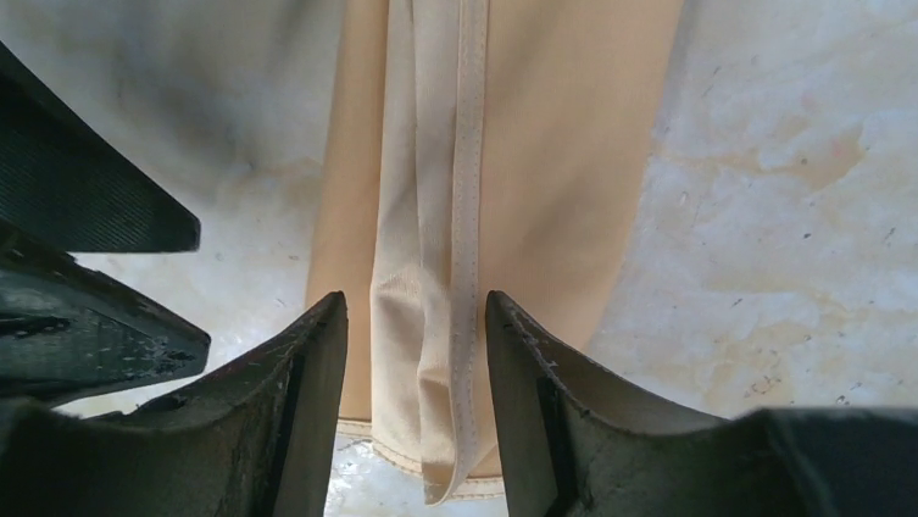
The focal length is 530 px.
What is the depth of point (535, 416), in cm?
8.6
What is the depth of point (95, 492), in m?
0.041
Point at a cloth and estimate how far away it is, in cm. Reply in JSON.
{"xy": [510, 26], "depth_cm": 13.8}
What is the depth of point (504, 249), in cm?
15.5
